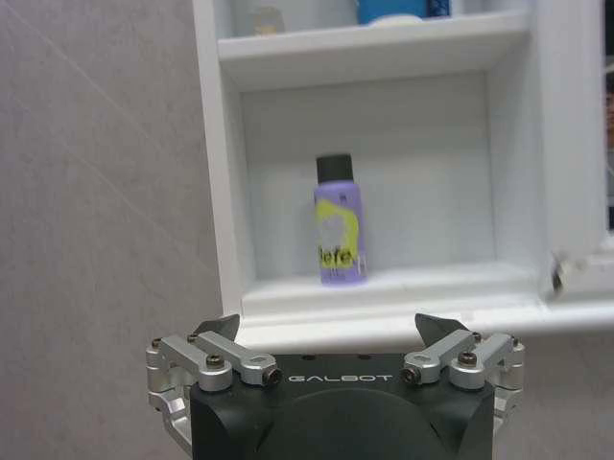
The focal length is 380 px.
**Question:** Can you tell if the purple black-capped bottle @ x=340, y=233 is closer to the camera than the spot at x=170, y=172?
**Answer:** Yes

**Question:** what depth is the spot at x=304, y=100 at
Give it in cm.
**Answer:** In this image, the depth of the spot at x=304, y=100 is roughly 37.9 centimeters.

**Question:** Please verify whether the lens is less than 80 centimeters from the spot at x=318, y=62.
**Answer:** Yes

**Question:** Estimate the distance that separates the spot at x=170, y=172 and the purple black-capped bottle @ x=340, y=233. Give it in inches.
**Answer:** Straight-line distance, the spot at x=170, y=172 to the purple black-capped bottle @ x=340, y=233: 8.0 inches.

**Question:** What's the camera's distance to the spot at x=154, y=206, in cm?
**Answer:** From where the picture was taken, the spot at x=154, y=206 is about 41.0 centimeters away.

